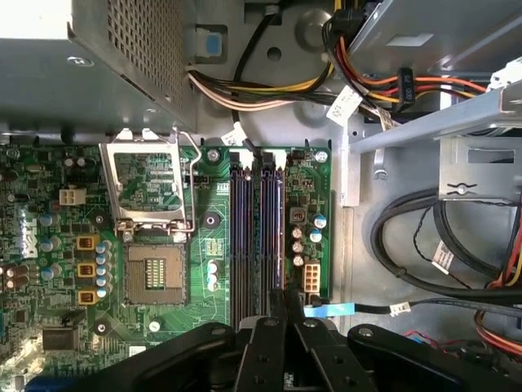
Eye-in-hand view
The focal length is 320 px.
Question: Can the hand, opened 0.7 in, get around the square metal processor socket? Answer yes or no.
Answer: No.

Question: At what distance from the camera does the glossy green motherboard appear, in inches?
Answer: 8.5

Question: Estimate the camera's range to the square metal processor socket. Answer in inches.
Answer: 8.5

